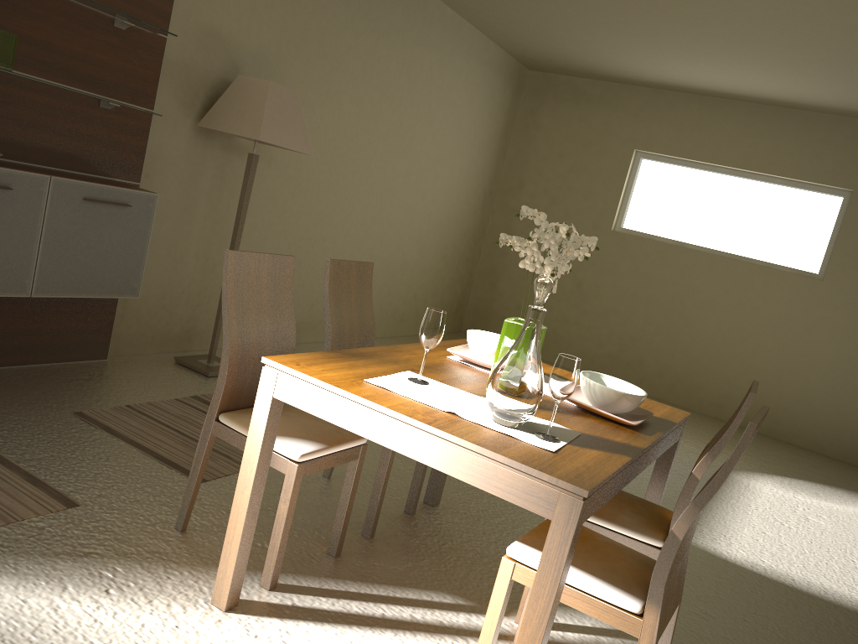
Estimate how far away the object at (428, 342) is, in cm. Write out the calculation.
Endpoints: (436, 308), (420, 384)
True size ≈ 23.7 cm
Size in the image = √((436 − 420)² + (384 − 308)²) = 78 px
Focal length ≈ 740 px
Depth = focal length × true size / size in the image = 740 × 23.7 / 78 = 224.8 cm
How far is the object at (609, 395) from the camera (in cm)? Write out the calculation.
Endpoints: (580, 372), (645, 397)
True size ≈ 23.7 cm
Size in the image = √((645 − 580)² + (397 − 372)²) = 70 px
Depth = focal length × true size / size in the image = 740 × 23.7 / 70 = 250.5 cm
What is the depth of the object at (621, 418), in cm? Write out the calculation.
Endpoints: (571, 394), (645, 420)
True size ≈ 26.7 cm
Size in the image = √((645 − 571)² + (420 − 394)²) = 78 px
Depth = focal length × true size / size in the image = 740 × 26.7 / 78 = 253.3 cm
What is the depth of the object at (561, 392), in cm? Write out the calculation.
Endpoints: (572, 355), (544, 440)
True size ≈ 24.2 cm
Size in the image = √((572 − 544)² + (440 − 355)²) = 89 px
Depth = focal length × true size / size in the image = 740 × 24.2 / 89 = 201.2 cm
